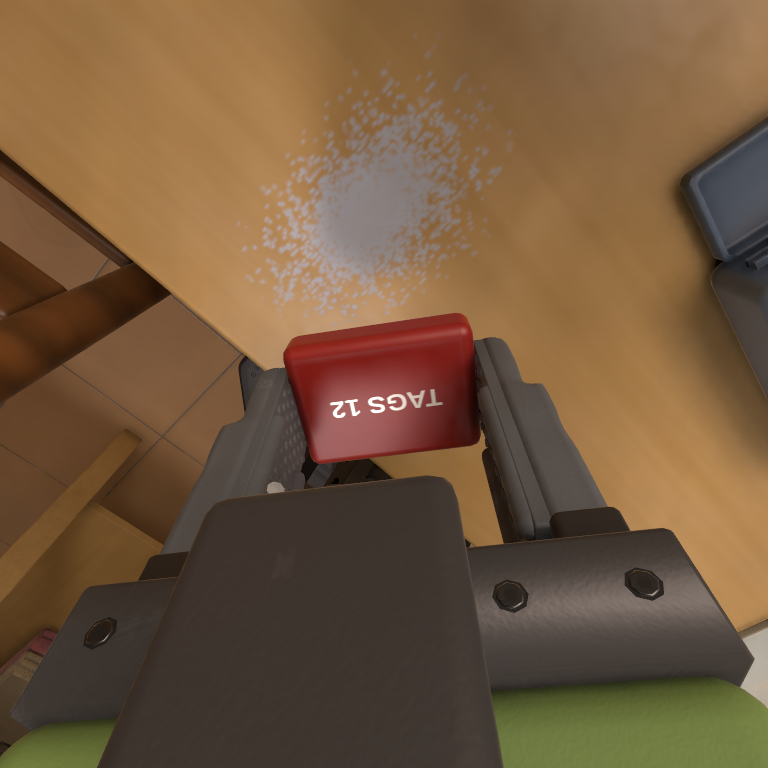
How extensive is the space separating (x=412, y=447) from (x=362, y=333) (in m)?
0.042

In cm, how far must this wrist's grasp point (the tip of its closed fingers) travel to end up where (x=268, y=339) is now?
10.5

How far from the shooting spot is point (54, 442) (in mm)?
1202

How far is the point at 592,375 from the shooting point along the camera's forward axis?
0.804 feet

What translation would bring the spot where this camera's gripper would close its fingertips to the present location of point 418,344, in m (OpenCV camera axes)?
(0.010, -0.013, -0.019)

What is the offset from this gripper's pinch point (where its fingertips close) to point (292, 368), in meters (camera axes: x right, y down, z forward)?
(-0.029, -0.006, -0.014)

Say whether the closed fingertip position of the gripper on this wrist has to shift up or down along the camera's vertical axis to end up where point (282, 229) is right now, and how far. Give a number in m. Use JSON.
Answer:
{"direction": "up", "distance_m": 0.073}

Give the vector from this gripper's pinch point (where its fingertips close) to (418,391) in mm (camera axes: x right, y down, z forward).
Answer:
(10, 1, -12)

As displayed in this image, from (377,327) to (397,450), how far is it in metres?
0.042

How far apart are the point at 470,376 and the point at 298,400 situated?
0.056m

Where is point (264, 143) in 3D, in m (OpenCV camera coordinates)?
(-0.051, -0.104, 0.199)

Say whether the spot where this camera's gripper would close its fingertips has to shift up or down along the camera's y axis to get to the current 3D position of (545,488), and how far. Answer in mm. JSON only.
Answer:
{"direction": "down", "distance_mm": 19}

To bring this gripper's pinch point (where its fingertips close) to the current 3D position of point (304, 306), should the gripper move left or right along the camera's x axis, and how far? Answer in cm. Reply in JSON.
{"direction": "left", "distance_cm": 4.1}

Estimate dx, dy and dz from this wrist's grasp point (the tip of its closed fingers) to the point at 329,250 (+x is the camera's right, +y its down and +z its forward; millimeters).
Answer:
(-26, -64, 60)

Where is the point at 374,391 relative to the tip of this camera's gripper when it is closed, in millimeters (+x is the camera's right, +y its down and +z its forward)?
(-4, 1, -12)

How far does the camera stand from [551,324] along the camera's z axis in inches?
9.16

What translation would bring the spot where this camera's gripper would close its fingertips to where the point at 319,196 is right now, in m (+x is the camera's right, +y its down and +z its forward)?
(-0.030, -0.086, 0.050)

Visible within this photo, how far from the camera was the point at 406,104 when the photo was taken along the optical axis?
191 millimetres

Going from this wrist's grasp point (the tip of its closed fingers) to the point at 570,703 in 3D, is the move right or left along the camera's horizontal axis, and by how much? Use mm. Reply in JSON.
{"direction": "right", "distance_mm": 20}

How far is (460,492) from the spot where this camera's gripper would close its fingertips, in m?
0.148
